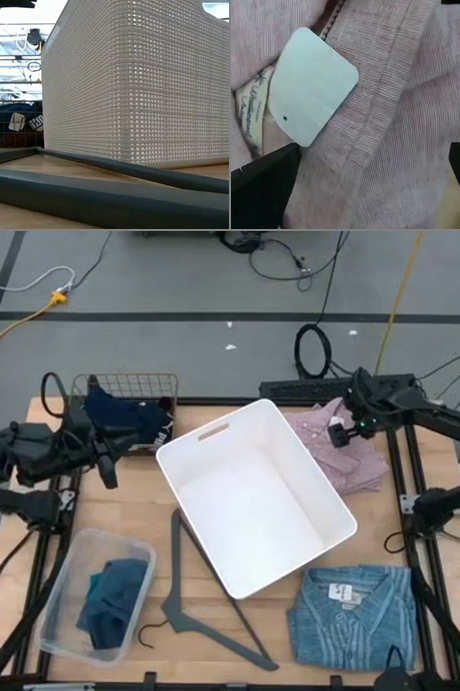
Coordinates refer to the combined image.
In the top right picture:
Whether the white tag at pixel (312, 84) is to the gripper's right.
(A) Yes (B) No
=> (B) No
